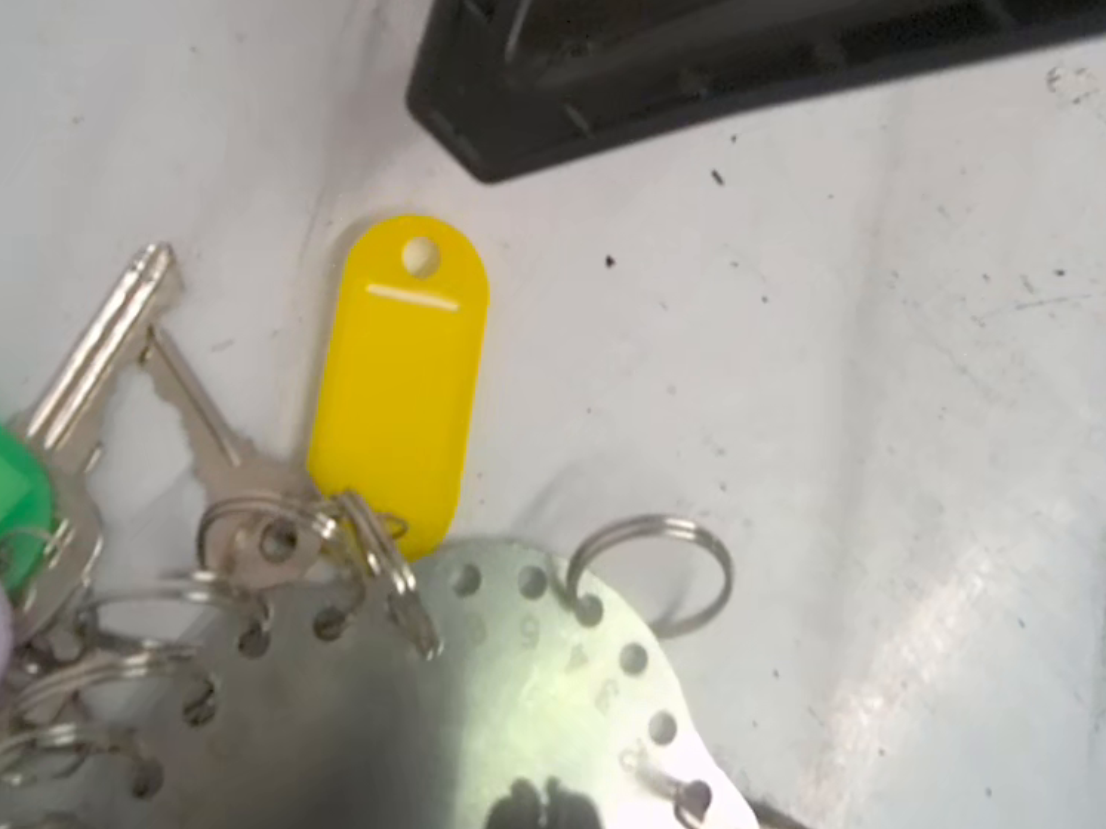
### Is the yellow outer tag seen at (415, 276) narrow enough to fit in the gripper, which opens to 12 millimeters?
No.

### Horizontal centring check: should the silver key seen at (256, 548) move left or right, with the camera held still?
right

### What camera-frame translation would place the silver key seen at (256, 548) exactly where the yellow outer tag seen at (415, 276) is (left/right, up/down, forward/back)? Answer in mm. Use signs: + is right and up and forward.
(20, 35, 12)

